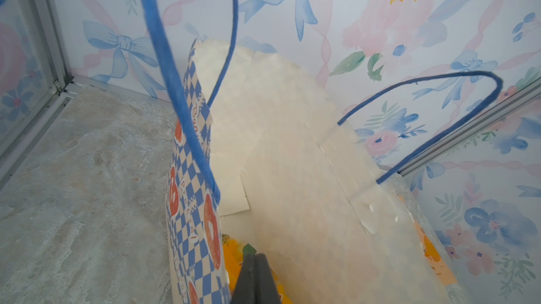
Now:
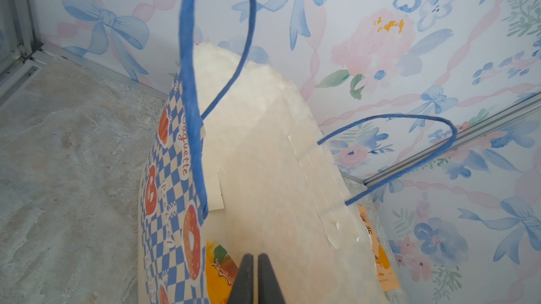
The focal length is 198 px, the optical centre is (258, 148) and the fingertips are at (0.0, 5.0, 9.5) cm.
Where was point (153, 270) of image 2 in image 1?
[181, 268]
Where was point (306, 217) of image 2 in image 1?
[335, 205]
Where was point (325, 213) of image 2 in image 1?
[355, 196]
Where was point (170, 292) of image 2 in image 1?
[197, 287]
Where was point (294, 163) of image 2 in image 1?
[315, 150]
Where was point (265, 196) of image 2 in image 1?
[289, 189]
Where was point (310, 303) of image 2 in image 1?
[351, 297]
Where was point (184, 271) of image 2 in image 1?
[209, 263]
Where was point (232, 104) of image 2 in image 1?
[244, 100]
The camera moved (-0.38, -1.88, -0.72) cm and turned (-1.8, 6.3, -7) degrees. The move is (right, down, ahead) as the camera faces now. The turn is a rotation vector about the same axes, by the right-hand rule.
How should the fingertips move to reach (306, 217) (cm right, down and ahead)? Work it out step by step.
In image 1: (335, 205)
Lens distortion: small, but non-square pixels can throw off triangulation
Depth: about 26.1 cm
Right of the camera: about 6.4 cm
Down from the camera: about 8.5 cm
Offset = (right, down, depth) - fingertips = (6.4, 8.5, 26.1) - (0.0, 5.0, 9.5) = (6.4, 3.5, 16.6) cm
Would the fingertips close on that exact spot? no
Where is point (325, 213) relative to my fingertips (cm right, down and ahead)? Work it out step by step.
In image 1: (355, 196)
Lens distortion: small, but non-square pixels can throw off triangulation
Depth: about 24.0 cm
Right of the camera: about 8.1 cm
Down from the camera: about 7.3 cm
Offset = (right, down, depth) - fingertips = (8.1, 7.3, 24.0) - (0.0, 5.0, 9.5) = (8.1, 2.3, 14.5) cm
Would the fingertips close on that exact spot? no
